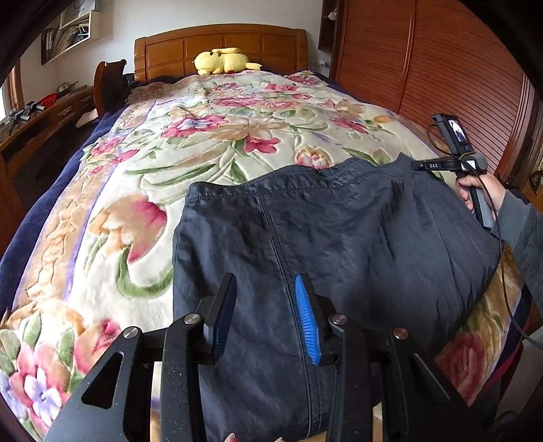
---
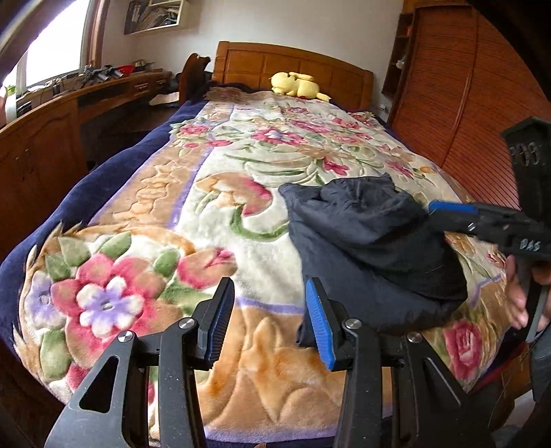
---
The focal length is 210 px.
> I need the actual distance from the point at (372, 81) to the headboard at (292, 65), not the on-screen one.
around 75.0cm
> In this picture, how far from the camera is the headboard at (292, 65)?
around 135.9cm
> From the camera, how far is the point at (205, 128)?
around 71.0cm
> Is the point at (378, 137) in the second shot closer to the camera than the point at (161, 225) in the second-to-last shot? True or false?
false
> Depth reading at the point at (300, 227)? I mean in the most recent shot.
around 29.3cm
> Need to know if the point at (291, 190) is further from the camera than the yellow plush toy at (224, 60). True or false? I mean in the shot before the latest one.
false
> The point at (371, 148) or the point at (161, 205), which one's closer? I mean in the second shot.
the point at (161, 205)
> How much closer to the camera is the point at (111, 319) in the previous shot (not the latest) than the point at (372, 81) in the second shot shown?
125.3cm
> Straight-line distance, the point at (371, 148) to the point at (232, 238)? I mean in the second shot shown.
around 81.5cm
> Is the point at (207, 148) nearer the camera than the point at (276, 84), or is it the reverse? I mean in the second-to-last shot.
the point at (207, 148)
